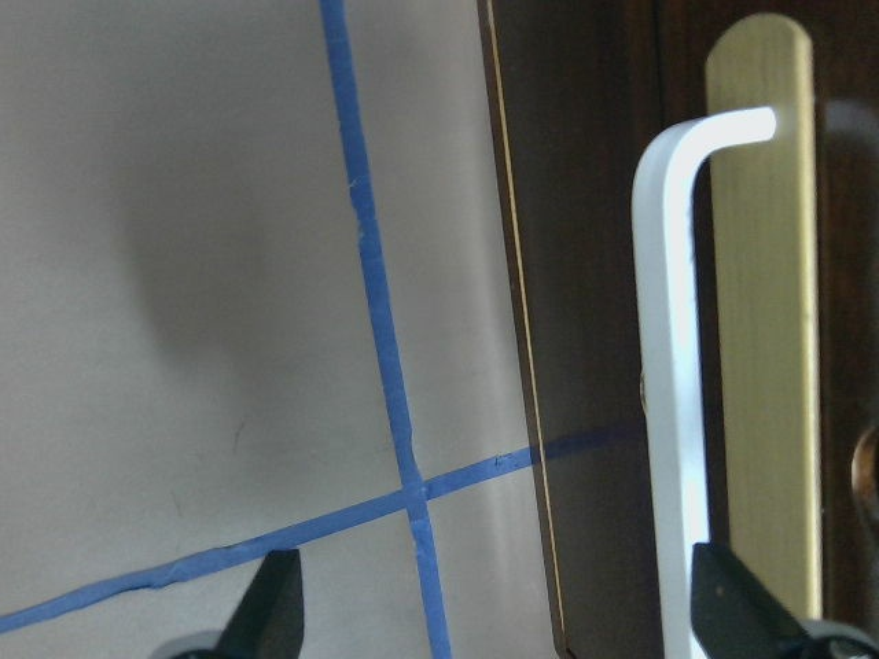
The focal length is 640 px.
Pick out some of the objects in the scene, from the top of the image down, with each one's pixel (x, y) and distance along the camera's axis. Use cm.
blue tape: [339, 54]; 26.3 cm
white door handle: [666, 170]; 14.2 cm
blue tape: [209, 562]; 27.3 cm

